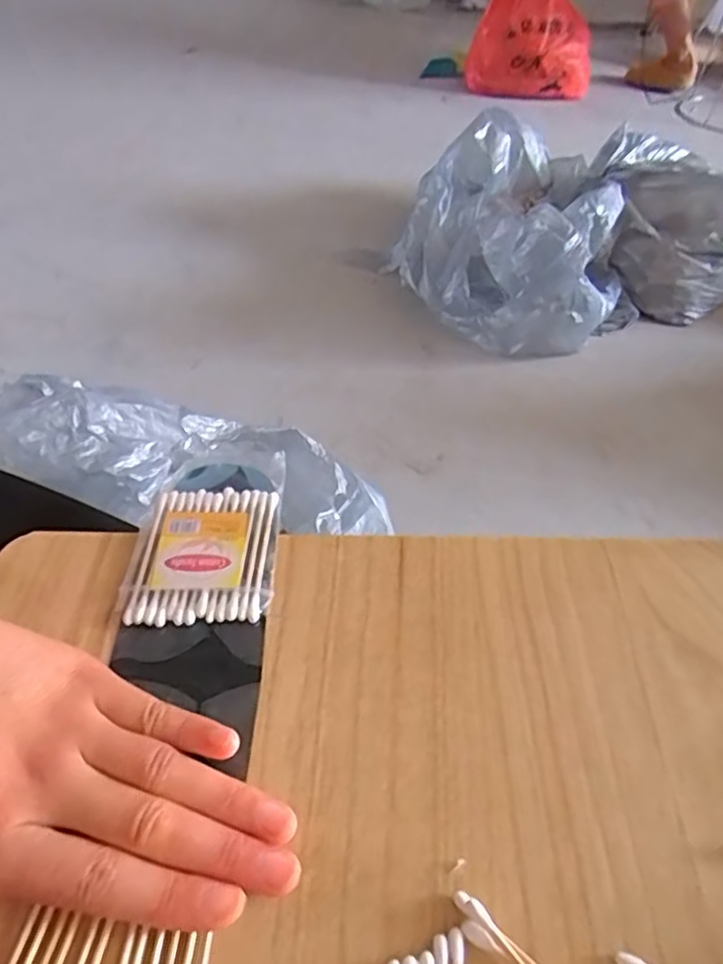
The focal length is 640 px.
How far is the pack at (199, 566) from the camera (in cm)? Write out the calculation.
Endpoints: (129, 562), (274, 562)
Actual size ≈ 6.7 cm
Apparent size = 274 - 129 = 145 px
Depth = focal length · actual size / apparent size = 640 · 6.7 / 145 = 29.6 cm
